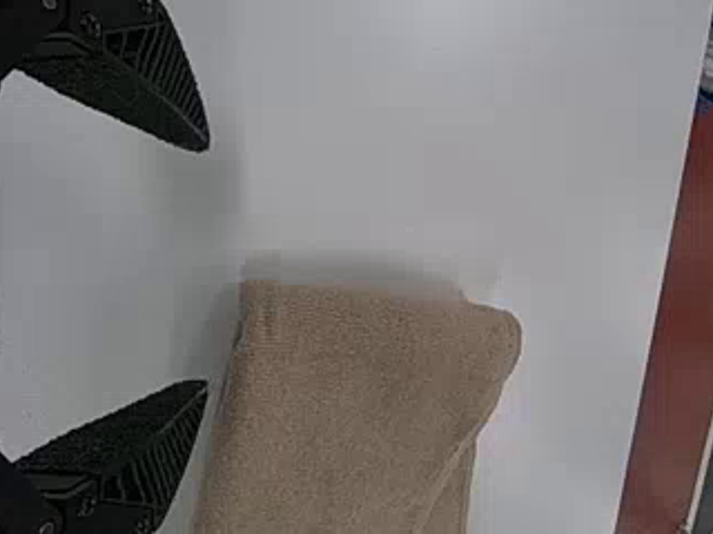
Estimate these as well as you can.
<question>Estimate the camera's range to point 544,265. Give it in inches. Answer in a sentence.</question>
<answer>The depth of point 544,265 is 14.3 in.</answer>
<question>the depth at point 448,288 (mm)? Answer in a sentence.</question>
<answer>From where the picture was taken, point 448,288 is about 323 mm away.</answer>
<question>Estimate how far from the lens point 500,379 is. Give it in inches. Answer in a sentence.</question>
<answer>Point 500,379 sits 12.0 in from the camera.</answer>
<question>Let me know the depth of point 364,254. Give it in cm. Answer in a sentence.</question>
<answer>Along the camera's viewing axis, point 364,254 is 28.4 cm out.</answer>
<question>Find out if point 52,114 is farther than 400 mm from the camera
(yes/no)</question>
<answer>no</answer>
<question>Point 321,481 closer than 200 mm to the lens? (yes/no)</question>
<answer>no</answer>
